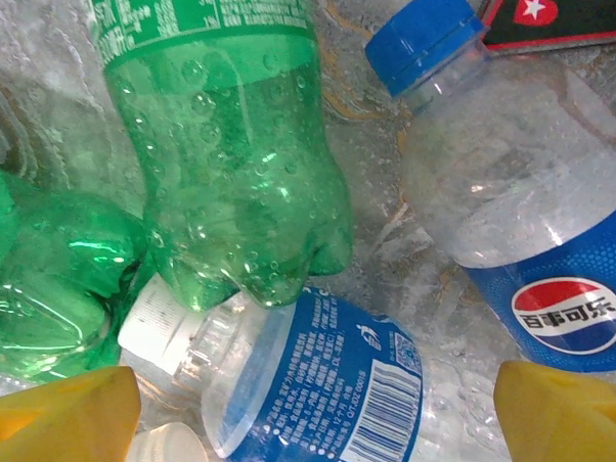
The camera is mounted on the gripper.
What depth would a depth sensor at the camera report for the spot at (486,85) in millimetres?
105 millimeters

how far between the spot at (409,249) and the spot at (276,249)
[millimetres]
74 millimeters

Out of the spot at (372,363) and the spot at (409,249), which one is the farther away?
the spot at (409,249)

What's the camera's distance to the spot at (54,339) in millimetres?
107 millimeters

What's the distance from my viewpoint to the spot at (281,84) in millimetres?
98 millimeters

